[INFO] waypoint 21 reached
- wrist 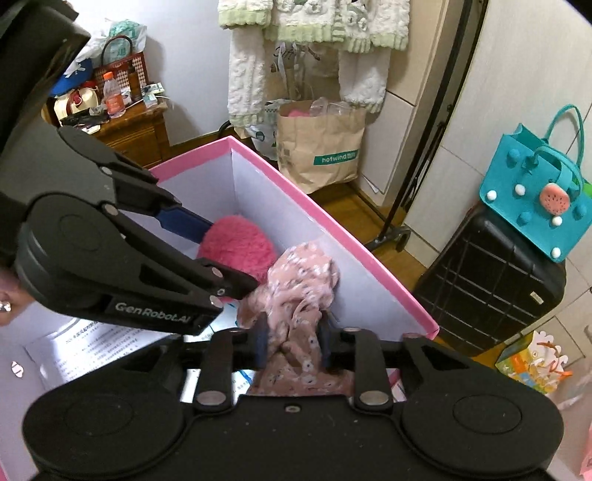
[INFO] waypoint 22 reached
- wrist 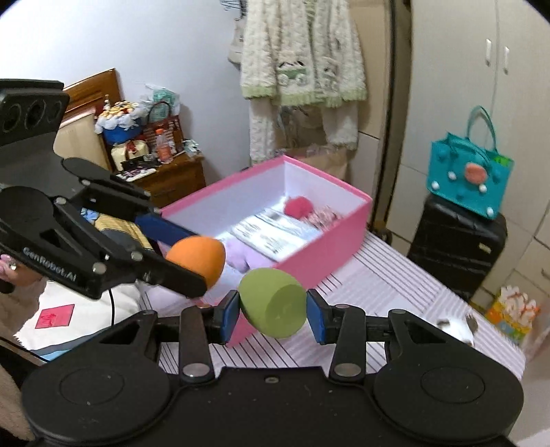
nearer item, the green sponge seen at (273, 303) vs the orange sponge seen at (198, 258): green sponge
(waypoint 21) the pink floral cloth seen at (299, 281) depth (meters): 0.146
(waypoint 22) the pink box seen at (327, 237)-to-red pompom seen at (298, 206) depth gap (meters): 0.125
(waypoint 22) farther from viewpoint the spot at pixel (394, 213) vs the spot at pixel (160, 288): spot at pixel (394, 213)
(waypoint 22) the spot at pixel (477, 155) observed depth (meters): 0.585
